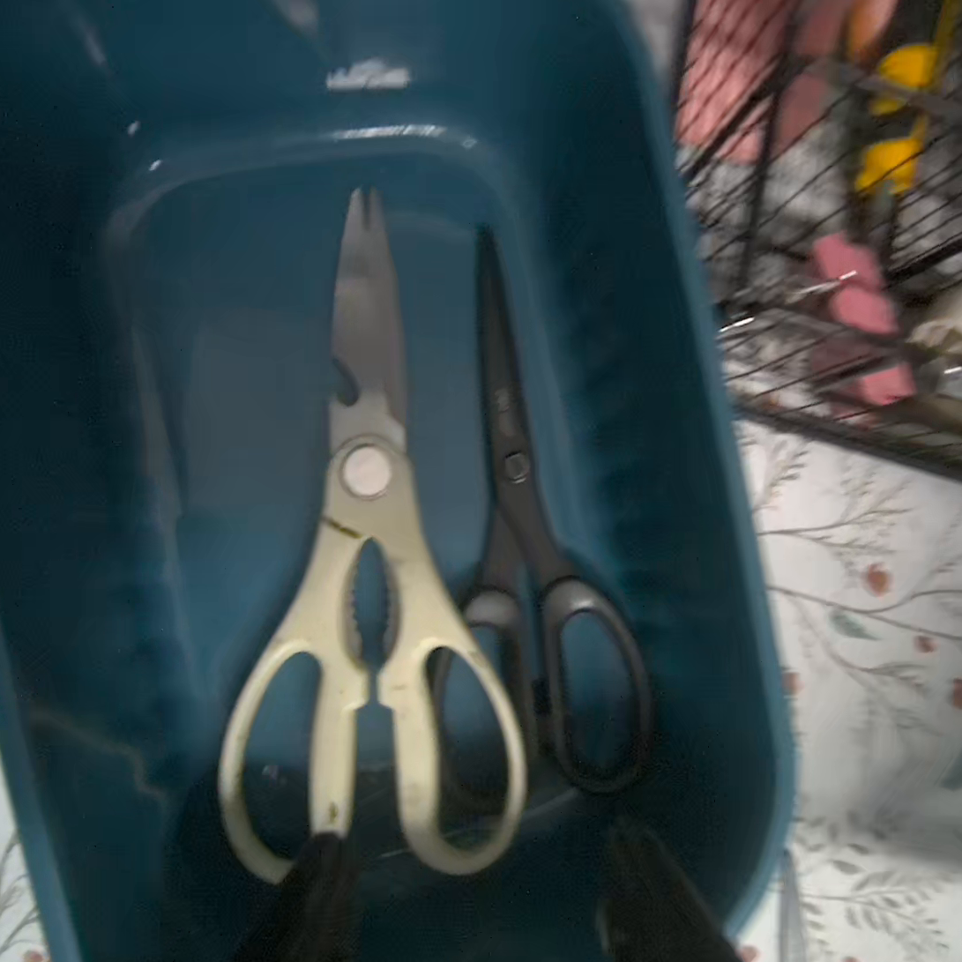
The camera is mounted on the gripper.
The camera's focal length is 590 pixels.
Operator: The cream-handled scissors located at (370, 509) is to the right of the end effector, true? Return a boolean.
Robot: False
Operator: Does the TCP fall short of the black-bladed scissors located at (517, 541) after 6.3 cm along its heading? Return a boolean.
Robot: True
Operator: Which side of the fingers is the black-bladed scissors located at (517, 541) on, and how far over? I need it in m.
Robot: 0.015 m right
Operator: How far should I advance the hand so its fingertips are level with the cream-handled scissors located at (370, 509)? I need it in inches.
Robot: ~3.8 in
